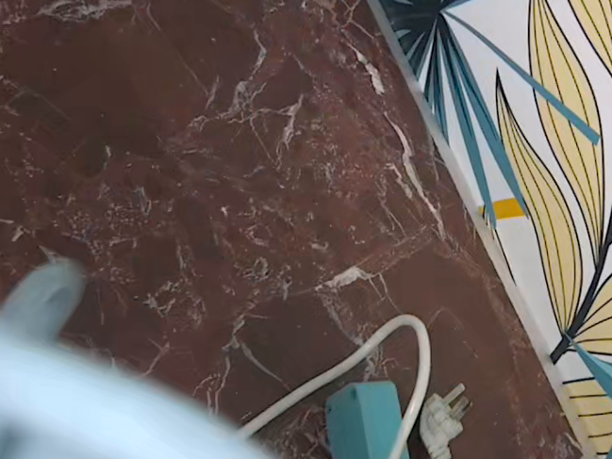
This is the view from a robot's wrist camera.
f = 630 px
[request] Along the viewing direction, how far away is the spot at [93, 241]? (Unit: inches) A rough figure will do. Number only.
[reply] 19
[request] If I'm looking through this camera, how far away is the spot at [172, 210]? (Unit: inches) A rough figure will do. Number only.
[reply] 20
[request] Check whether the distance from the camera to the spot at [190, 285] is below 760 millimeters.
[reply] yes
